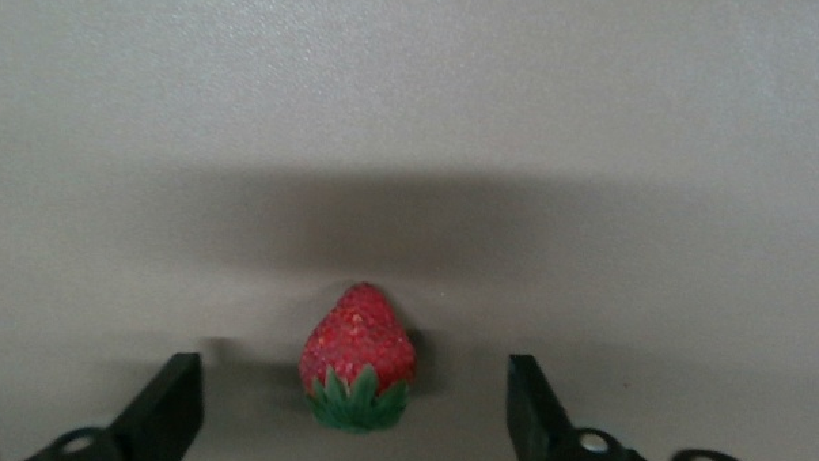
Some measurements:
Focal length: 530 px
**Q: how far are the fingertips from the strawberry? Report lengths in centimeters. Answer in JSON.**
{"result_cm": 3.3}

